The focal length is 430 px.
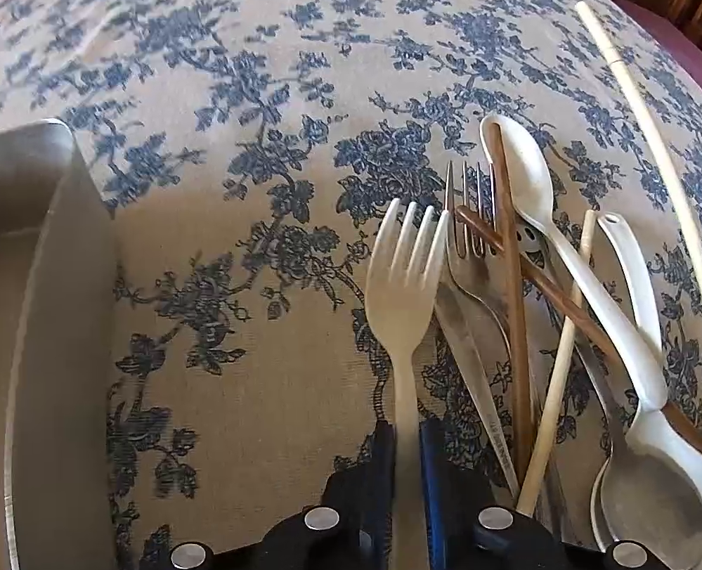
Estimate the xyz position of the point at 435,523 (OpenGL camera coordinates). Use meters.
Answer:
(0.016, -0.047, -0.075)

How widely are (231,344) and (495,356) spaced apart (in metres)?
0.091

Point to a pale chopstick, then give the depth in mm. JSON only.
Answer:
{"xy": [557, 370], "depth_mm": 132}

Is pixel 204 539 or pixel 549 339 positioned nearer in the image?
pixel 204 539

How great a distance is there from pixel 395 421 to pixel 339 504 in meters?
0.044

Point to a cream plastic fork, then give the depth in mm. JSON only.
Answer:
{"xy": [406, 284], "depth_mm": 152}

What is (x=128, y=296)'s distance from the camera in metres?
0.144

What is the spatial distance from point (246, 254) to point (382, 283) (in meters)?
0.052

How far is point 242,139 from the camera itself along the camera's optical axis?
0.621 feet

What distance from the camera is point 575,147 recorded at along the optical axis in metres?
0.220

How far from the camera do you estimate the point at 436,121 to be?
21.2cm

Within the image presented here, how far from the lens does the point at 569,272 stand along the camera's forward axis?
0.170 metres

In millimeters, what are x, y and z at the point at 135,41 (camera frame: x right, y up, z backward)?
(-154, 171, -240)

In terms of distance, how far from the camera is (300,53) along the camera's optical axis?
234 millimetres

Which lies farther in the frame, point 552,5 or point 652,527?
point 552,5

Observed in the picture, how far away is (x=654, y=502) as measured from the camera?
0.109 meters

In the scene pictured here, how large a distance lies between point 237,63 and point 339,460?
216 millimetres

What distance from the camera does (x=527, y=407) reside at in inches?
4.94

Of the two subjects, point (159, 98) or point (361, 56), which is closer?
point (159, 98)

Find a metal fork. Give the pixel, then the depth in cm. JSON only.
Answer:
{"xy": [469, 263], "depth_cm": 16.6}
